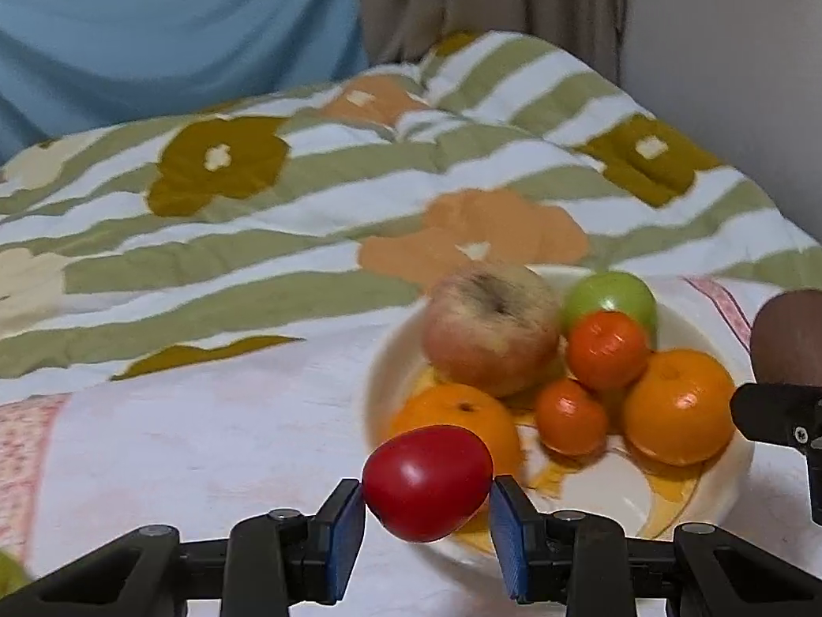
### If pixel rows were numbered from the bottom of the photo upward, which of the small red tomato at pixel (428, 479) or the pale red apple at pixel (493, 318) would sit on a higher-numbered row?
the pale red apple

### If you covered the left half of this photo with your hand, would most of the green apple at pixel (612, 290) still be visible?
yes

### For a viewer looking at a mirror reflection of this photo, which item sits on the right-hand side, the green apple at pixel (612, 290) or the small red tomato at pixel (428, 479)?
the small red tomato

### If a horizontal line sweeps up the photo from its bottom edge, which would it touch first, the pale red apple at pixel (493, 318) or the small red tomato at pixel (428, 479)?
the small red tomato

